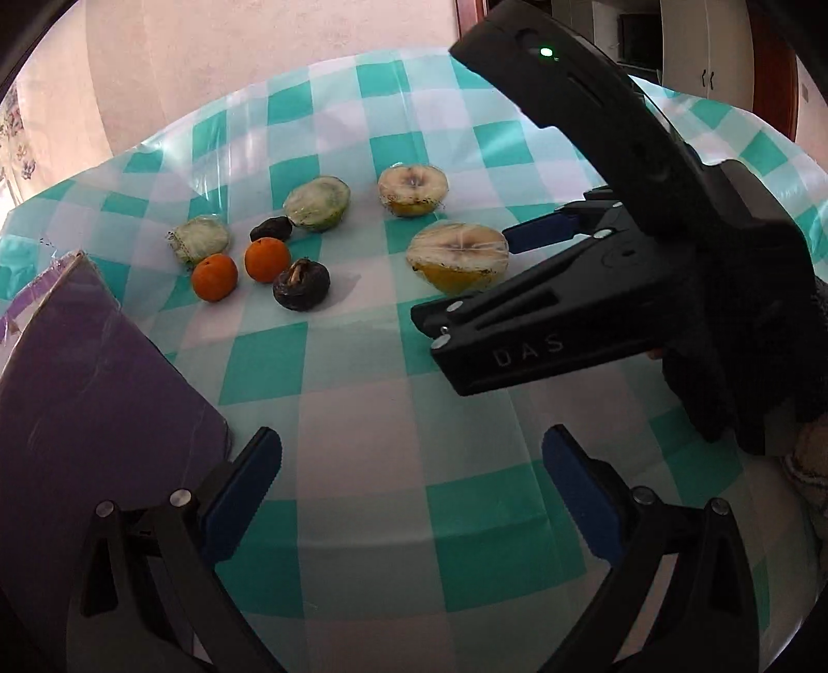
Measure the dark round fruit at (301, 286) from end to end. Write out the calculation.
True size ≈ 3.8 cm
Endpoints: (282, 306), (323, 265)
Size in the image = sqrt((323 - 282)^2 + (306 - 265)^2) = 58 px
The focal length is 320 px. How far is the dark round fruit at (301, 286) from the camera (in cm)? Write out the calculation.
Depth = focal length * true size / size in the image = 320 * 3.8 / 58 = 21.0 cm
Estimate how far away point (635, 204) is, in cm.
6.1
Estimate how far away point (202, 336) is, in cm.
20.2
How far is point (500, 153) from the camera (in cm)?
28.8
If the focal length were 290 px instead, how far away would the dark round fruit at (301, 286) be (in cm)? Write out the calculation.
Depth = focal length * true size / size in the image = 290 * 3.8 / 58 = 19.0 cm
